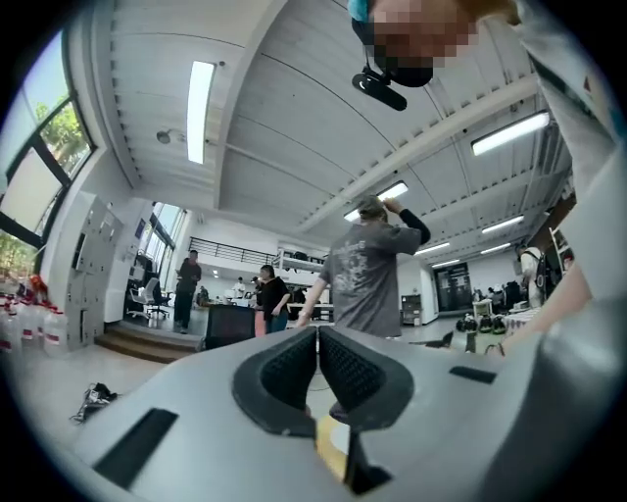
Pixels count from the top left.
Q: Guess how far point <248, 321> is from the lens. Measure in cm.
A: 136.9 cm
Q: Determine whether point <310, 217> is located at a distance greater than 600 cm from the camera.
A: no
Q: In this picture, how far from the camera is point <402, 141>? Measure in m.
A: 1.437 m
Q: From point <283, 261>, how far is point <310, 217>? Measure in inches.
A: 45.0 in
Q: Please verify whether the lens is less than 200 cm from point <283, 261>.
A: no
